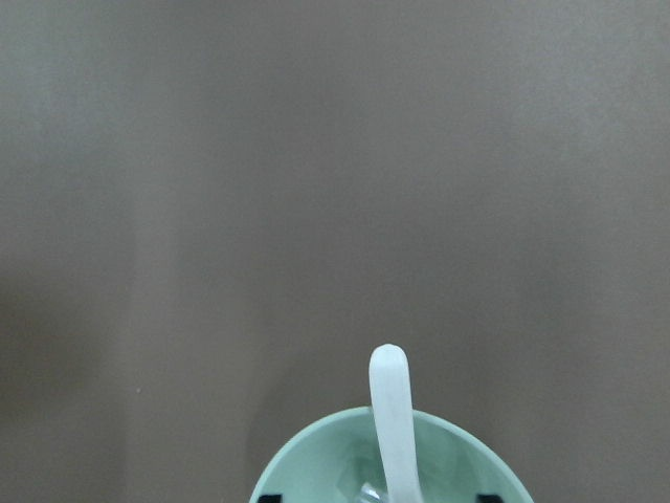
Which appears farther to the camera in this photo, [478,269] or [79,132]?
[79,132]

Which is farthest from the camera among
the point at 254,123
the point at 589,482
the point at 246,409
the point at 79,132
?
the point at 79,132

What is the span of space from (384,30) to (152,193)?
0.638 ft

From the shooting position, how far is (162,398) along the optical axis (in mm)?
316

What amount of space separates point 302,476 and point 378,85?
23.9 cm

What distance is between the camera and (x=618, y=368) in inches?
10.16

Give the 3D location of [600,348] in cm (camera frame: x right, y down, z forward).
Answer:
(14.3, 5.3, 26.2)

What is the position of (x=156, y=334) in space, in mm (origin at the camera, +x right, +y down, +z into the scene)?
(-120, 57, 324)

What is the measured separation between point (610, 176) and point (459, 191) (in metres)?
0.08

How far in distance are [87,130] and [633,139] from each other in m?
0.37

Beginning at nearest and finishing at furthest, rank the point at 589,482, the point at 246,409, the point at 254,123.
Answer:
the point at 589,482, the point at 246,409, the point at 254,123

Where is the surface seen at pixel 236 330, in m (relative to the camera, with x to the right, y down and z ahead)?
(-0.065, 0.052, 0.312)

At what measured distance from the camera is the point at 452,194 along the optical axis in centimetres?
29.3

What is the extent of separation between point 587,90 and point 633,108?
27 millimetres

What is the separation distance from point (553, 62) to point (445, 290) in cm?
15.2

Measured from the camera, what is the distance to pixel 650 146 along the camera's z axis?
0.27 m

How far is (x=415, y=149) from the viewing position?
30.3cm

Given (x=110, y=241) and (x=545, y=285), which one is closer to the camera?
(x=545, y=285)

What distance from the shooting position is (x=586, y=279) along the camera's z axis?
268 millimetres

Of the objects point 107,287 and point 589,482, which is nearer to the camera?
point 589,482

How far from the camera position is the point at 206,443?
11.98 inches

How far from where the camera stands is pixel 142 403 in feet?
1.04

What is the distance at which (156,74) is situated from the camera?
1.175 ft
